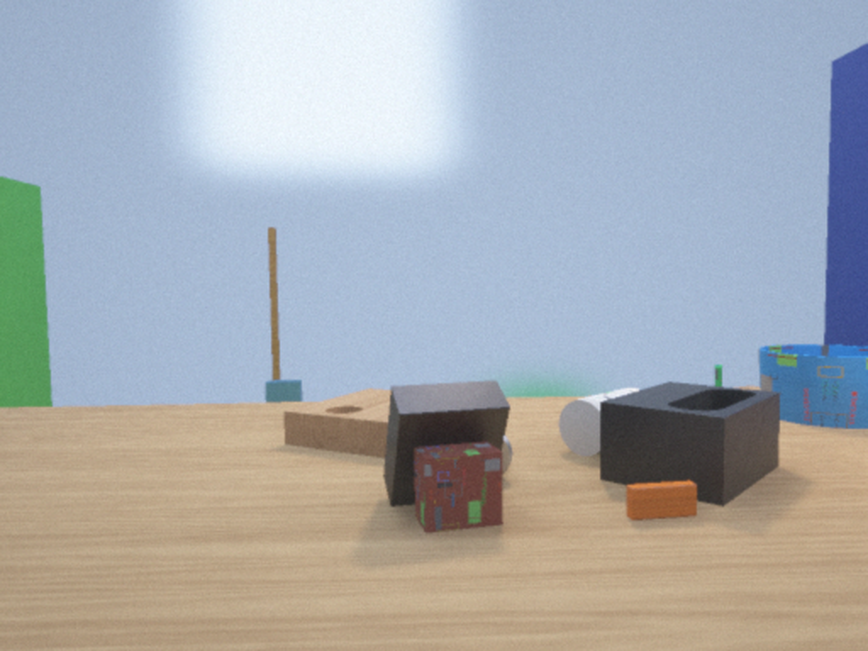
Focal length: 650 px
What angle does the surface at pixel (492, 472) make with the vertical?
0 deg
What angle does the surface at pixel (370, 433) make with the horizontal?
90 deg
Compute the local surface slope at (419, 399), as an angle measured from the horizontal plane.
27 deg
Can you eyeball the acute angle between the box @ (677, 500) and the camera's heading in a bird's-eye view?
81 deg
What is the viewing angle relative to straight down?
86 deg
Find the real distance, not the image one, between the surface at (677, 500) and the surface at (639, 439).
3.3 in
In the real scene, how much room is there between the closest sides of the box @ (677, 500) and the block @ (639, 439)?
1.2 in
